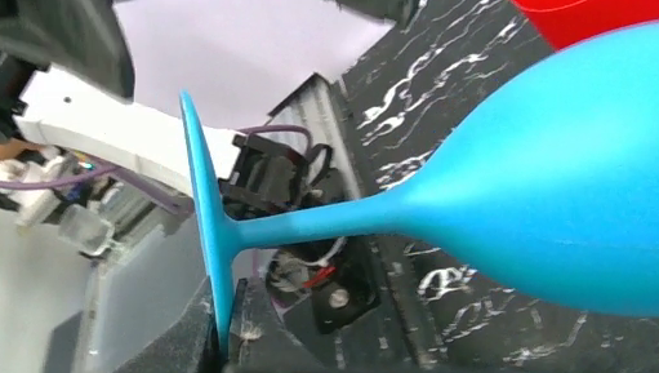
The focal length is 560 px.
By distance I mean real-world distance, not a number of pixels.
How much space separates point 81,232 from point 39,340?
173.5 cm

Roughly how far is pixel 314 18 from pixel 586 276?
654mm

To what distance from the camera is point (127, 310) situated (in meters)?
0.839

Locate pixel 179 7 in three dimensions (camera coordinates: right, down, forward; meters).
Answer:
(-0.187, -0.222, 0.689)

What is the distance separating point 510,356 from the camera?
396 millimetres

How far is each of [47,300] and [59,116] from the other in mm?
2361

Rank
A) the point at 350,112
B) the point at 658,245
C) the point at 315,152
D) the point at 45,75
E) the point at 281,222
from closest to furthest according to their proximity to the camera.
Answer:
1. the point at 658,245
2. the point at 281,222
3. the point at 45,75
4. the point at 315,152
5. the point at 350,112

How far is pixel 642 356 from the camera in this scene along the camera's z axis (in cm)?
34.3

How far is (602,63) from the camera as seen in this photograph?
0.446ft

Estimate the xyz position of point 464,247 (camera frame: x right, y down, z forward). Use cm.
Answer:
(3.3, 1.5, 14.2)

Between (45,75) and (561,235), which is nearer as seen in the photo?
(561,235)

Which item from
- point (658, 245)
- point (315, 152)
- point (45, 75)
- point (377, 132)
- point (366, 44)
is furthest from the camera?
point (366, 44)

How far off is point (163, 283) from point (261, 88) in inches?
12.47

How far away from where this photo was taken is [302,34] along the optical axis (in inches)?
29.39

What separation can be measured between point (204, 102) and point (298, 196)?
340mm

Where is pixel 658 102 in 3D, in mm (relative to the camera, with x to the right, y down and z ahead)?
(66, -17, 123)

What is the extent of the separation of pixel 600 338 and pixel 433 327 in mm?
123

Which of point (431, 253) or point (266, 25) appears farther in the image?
point (266, 25)

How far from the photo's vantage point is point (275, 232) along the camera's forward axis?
14.0 centimetres

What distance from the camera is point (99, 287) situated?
962mm

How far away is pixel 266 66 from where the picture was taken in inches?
30.11

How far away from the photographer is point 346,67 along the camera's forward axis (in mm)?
783

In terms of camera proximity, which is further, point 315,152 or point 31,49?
point 315,152
